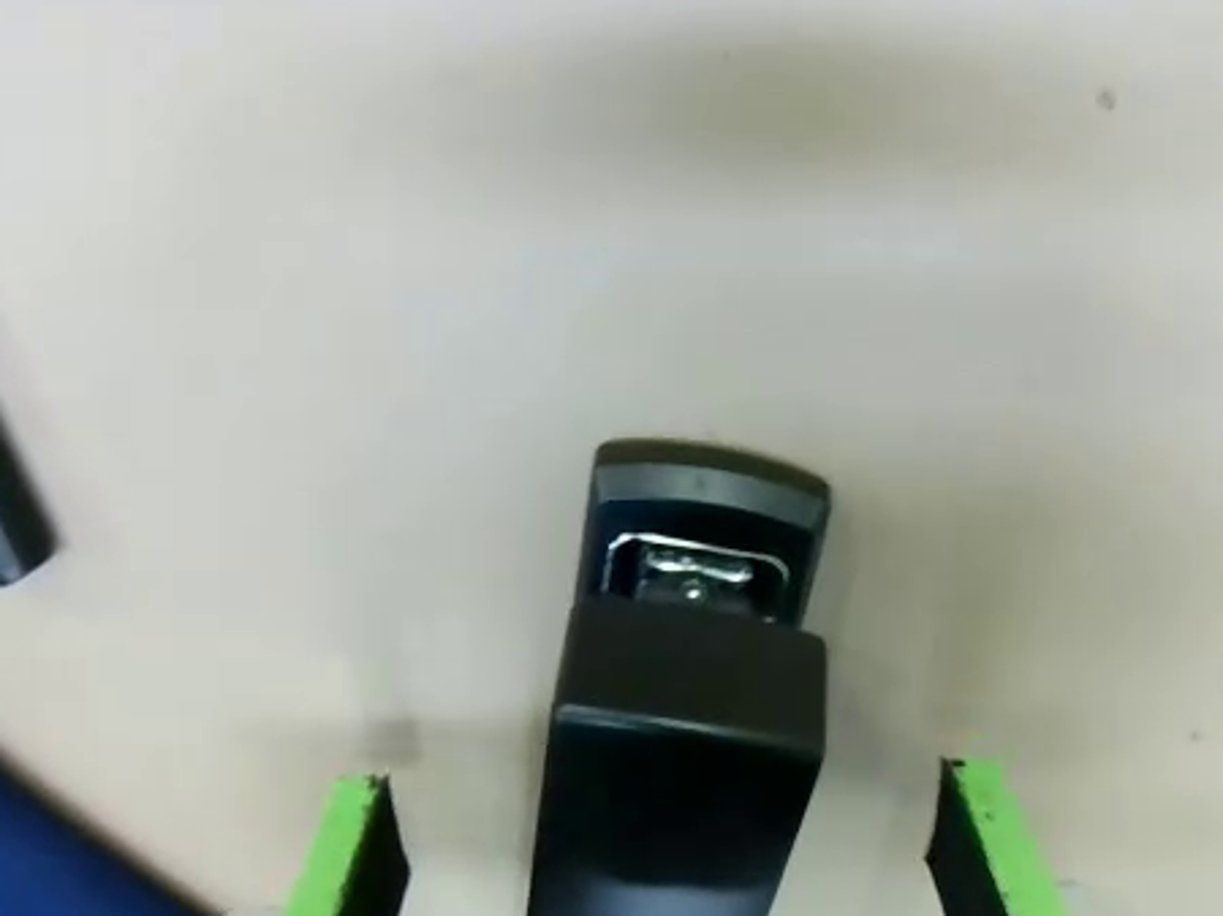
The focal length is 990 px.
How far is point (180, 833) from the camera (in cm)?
17.4
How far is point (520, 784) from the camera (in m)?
0.161
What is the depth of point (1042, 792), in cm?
15.3
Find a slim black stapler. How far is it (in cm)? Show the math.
Pixel: (672, 746)
Endpoints: (541, 781), (803, 814)
Size in pixels = sqrt((803 - 541)^2 + (814 - 781)^2) = 264 px
Physical size ≈ 3.1 cm
Depth = focal length * physical size / size in pixels = 990 * 3.1 / 264 = 11.6 cm
